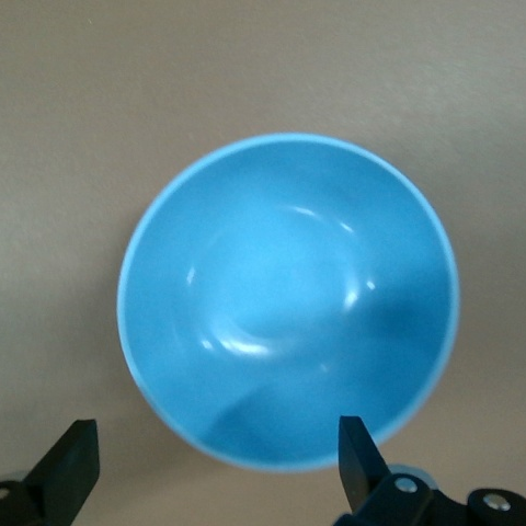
(1) How far back from the lens is the blue bowl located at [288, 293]? Use a full sentence.
Solution: Looking through the camera, the blue bowl is about 0.210 m away.
(2) Camera frame question: should the TCP go up or down to point at the blue bowl? Use a full sentence.
Solution: In the camera picture, the vertical way to aim at the blue bowl is up.
(3) Should the end effector go left or right so it's aligned with the blue bowl? Use a full sentence.
Solution: With respect to the fingers, the blue bowl is located on the right.
